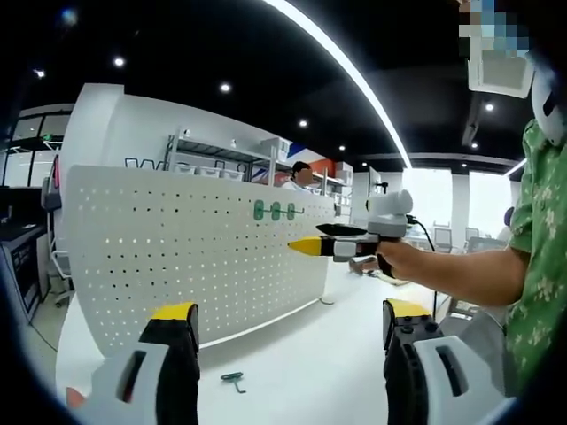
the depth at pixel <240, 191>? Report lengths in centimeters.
37.1 centimeters or so.
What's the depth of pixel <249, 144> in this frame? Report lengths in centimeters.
Roughly 318.0 centimeters from the viewpoint.
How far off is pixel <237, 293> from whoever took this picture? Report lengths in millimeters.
Somewhere near 386 millimeters.
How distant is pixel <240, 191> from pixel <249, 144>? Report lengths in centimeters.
313.8 centimeters or so.
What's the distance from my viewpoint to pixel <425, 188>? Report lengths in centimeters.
The depth is 448.7 centimeters.
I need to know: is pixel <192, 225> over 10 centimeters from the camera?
Yes
